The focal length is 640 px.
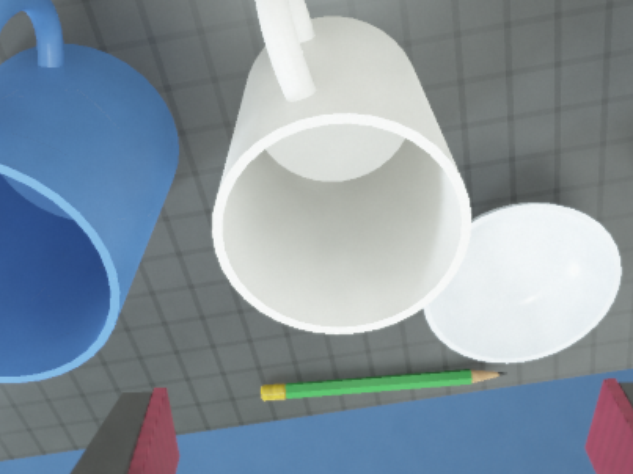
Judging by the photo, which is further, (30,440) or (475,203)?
(30,440)

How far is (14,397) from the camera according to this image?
39.7 cm

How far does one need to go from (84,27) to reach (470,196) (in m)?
0.197

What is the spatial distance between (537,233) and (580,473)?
1.718 m

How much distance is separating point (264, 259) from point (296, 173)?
85mm

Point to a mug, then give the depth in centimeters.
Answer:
(335, 187), 30.9 centimeters

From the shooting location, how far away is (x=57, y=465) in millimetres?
1746

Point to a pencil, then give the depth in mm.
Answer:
(376, 383), 383 mm

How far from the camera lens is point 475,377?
1.250ft

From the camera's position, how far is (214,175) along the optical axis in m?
0.317

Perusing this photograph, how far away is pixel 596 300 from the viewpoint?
0.331 metres

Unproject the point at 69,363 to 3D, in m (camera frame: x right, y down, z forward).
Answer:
(-0.088, 0.045, 0.231)

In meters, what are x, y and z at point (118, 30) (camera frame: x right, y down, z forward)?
(-0.086, -0.089, 0.279)

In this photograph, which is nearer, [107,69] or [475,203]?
[107,69]

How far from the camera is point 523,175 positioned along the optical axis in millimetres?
318

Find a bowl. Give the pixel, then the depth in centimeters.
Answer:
[526,284], 34.9 centimeters

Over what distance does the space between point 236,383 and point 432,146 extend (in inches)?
9.86

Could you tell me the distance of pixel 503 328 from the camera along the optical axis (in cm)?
35.3

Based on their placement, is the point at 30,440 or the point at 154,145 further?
the point at 30,440

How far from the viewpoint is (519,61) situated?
0.287m
